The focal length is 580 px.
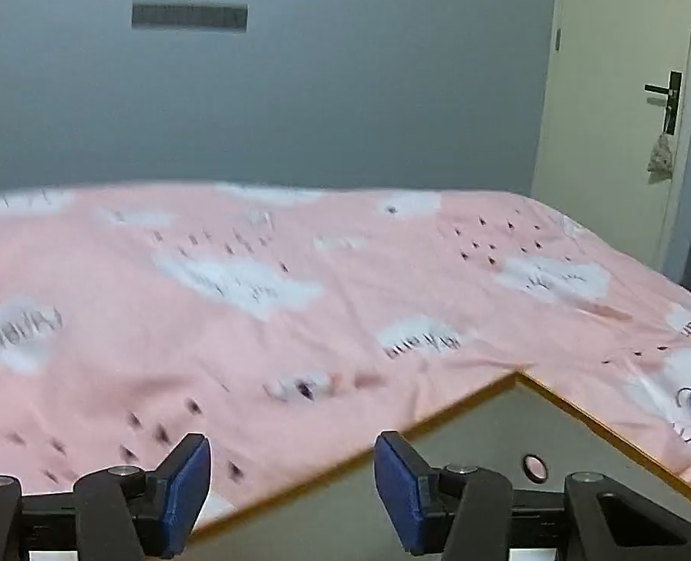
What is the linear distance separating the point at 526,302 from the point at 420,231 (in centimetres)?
31.1

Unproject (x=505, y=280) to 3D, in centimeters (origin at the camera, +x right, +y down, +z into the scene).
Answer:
(27.0, -0.1, 94.5)

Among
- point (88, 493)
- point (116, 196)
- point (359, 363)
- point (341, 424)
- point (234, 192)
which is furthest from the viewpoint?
point (234, 192)

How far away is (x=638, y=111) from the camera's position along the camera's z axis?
207.8 centimetres

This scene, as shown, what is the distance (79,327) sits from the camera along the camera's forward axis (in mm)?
557

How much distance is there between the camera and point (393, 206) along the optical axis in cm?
124.4

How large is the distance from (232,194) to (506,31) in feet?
5.80

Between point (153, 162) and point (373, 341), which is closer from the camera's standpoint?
point (373, 341)

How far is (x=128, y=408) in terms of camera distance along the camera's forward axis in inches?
19.37

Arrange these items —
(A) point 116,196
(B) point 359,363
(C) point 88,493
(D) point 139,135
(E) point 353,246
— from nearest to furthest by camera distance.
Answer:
(C) point 88,493 → (B) point 359,363 → (E) point 353,246 → (A) point 116,196 → (D) point 139,135

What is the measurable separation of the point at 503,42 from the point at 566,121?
46.1 centimetres

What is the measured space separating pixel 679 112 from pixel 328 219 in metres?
1.61

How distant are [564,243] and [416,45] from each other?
1.47 metres

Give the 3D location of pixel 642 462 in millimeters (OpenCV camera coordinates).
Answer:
(171, 101, 285)

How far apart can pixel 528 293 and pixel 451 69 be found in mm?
1705

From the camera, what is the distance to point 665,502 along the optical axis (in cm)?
27.4

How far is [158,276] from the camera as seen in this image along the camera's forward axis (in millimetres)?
664

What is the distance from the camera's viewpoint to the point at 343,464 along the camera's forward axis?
0.30 meters

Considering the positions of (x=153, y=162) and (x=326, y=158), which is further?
(x=326, y=158)

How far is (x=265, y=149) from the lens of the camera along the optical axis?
2149mm

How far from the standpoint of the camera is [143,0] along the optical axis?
5.777ft

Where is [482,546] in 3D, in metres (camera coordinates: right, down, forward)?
(0.020, 0.038, 0.075)

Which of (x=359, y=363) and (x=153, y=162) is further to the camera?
(x=153, y=162)
